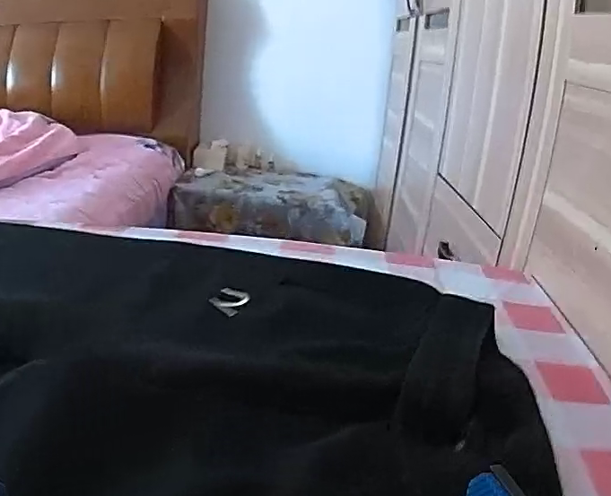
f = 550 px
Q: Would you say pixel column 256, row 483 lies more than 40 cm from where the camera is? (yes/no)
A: No.
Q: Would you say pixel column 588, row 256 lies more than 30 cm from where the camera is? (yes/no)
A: Yes.
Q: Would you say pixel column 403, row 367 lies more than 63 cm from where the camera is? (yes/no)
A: No.
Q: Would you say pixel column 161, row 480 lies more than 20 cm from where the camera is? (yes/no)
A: Yes.
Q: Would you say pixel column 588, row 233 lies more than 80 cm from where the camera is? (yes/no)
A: No.
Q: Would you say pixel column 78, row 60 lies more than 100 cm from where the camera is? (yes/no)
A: Yes.
